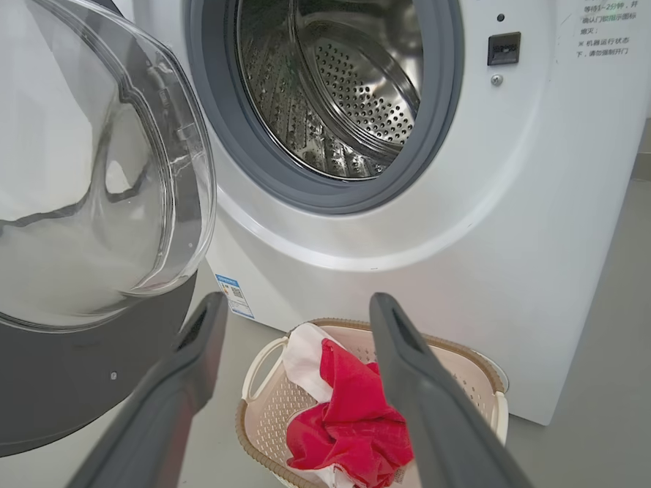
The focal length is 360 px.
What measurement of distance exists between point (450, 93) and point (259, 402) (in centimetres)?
43.7

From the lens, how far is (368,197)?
0.458 meters

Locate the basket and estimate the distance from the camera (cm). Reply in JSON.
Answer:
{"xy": [251, 429], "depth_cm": 45.1}

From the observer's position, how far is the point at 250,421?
45.6 cm

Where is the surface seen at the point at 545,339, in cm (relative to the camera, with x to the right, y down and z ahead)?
(24.7, 10.8, 41.9)

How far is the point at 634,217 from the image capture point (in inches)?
35.48

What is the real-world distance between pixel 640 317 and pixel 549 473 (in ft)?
1.191

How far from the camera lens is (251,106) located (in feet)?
1.886

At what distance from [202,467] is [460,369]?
1.402 feet

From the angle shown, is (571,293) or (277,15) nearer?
(571,293)

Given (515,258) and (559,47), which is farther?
(515,258)

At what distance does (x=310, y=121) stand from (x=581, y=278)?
0.596 m

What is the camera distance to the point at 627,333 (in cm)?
63.2

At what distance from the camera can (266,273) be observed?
2.074 ft

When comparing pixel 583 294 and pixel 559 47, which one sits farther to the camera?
pixel 583 294

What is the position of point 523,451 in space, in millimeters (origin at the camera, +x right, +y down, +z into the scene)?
(271, 285, 491)

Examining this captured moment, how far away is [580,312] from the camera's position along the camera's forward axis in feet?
1.255

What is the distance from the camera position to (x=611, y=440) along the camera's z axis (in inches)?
19.23
